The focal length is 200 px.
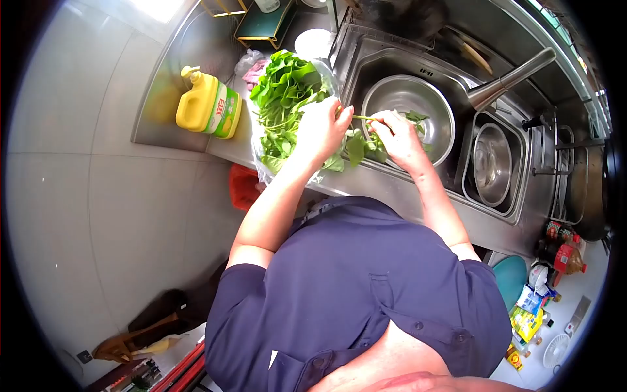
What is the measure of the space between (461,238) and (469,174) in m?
0.34

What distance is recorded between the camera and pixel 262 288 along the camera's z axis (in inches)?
8.41

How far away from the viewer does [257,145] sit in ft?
1.46

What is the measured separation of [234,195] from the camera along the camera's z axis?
72.9cm

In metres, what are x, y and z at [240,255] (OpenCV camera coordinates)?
(-0.117, 0.116, 0.297)

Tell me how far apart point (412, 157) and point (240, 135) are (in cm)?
51.4

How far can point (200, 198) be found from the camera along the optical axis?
62.8 centimetres

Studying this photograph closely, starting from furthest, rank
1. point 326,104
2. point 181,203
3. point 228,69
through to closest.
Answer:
point 181,203, point 228,69, point 326,104

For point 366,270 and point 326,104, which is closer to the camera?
point 366,270

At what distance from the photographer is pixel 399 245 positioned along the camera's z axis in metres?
0.24

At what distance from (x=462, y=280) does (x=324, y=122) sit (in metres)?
0.28

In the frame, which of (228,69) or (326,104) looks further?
(228,69)

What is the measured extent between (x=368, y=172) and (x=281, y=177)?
1.001ft

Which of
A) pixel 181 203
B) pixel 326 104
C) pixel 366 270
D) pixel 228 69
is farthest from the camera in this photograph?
pixel 181 203

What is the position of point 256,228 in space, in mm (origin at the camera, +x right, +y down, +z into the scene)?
(-91, 73, 317)

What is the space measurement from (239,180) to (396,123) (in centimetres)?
56.8

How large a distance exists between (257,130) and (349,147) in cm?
22.5

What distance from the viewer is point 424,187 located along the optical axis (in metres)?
0.31

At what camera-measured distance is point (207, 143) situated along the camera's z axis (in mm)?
586

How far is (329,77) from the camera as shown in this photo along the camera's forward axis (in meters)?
0.40

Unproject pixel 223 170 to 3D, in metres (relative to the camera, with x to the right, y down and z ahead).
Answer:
(-0.314, -0.046, 0.668)

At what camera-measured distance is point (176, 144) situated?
0.54 m
